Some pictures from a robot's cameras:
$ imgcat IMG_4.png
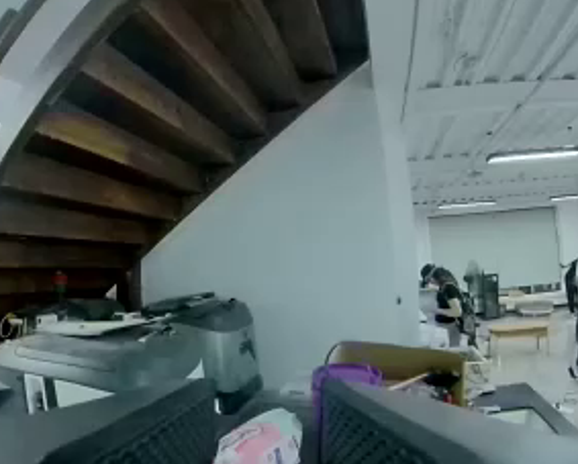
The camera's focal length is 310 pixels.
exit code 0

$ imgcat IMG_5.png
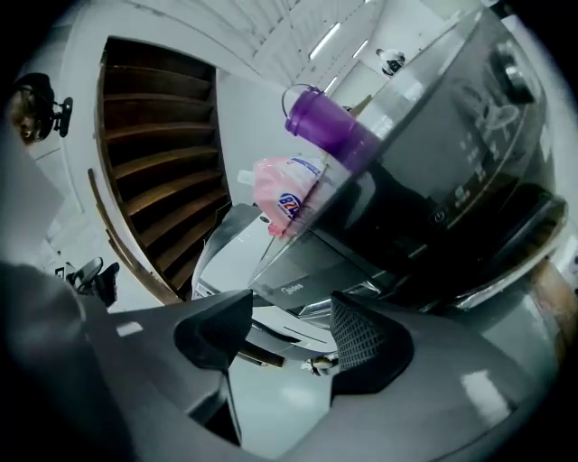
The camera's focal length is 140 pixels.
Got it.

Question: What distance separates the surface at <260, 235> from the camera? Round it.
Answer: About 0.6 m.

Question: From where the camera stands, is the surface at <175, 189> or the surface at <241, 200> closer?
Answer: The surface at <175, 189>.

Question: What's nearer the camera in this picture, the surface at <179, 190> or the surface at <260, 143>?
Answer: The surface at <179, 190>.

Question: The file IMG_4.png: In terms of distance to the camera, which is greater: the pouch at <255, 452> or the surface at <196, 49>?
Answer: The surface at <196, 49>.

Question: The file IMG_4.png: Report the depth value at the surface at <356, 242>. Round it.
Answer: About 1.8 m.

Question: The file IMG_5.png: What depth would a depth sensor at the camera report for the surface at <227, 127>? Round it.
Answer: About 1.3 m.

